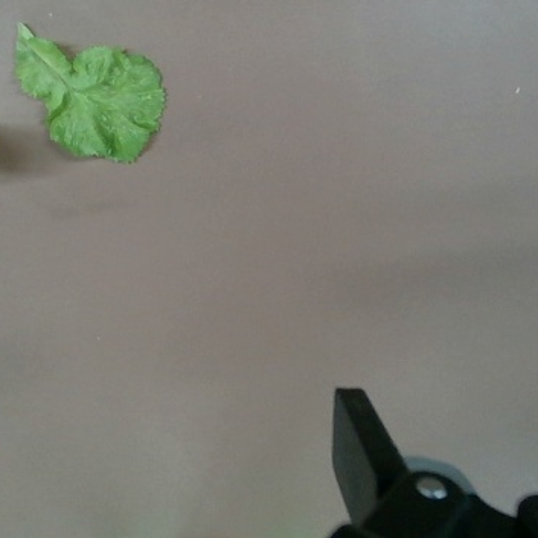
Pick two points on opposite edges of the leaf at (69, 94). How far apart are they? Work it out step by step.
True size ~ 14.6 cm
Edges: (20, 82), (161, 117)
Size in the image = sqrt((161 - 20)**2 + (117 - 82)**2) = 145 px
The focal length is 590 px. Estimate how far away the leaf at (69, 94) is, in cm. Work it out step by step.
Depth = focal length * true size / size in the image = 590 * 14.6 / 145 = 59.4 cm
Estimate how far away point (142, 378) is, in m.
0.653
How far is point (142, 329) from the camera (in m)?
0.643
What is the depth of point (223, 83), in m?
0.601
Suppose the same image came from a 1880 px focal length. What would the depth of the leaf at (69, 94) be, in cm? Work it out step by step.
Depth = focal length * true size / size in the image = 1880 * 14.6 / 145 = 189.3 cm
